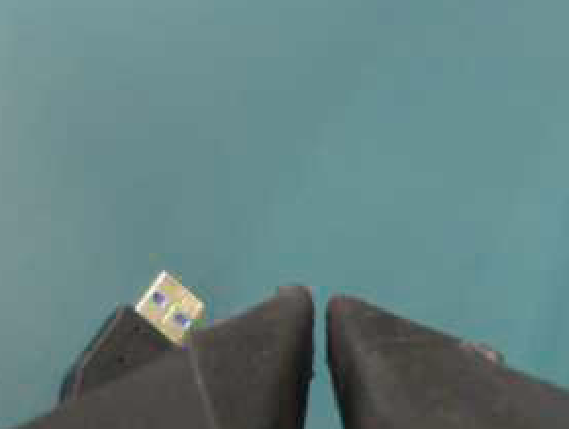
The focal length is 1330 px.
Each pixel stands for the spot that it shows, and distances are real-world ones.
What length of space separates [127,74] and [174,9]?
0.03m

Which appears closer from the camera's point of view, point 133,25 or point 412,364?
point 412,364

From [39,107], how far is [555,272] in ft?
0.39

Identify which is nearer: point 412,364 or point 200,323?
point 412,364

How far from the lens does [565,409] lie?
0.11 meters

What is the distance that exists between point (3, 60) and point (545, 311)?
13.2 centimetres

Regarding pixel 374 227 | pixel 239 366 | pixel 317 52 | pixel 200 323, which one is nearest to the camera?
pixel 239 366

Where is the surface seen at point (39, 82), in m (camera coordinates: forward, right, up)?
(0.296, -0.054, 0.029)

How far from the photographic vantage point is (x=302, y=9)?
331 millimetres

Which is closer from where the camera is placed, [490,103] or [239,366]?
[239,366]

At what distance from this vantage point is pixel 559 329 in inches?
11.17

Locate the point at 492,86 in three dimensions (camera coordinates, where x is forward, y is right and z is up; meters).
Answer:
(0.328, 0.051, 0.031)

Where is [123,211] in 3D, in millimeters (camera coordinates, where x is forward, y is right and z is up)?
(278, -34, 1)

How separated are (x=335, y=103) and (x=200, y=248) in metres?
0.06

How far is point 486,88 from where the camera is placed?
0.33 m

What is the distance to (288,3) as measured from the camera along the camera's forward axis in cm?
33.1

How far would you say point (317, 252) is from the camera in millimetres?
283

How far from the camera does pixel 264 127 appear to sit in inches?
11.92

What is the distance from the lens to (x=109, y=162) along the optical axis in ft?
0.94

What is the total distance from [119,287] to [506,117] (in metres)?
0.11

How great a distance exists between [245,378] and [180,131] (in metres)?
0.18

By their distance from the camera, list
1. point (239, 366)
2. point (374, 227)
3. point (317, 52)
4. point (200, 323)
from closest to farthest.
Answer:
point (239, 366)
point (200, 323)
point (374, 227)
point (317, 52)

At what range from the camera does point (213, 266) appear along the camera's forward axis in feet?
0.90
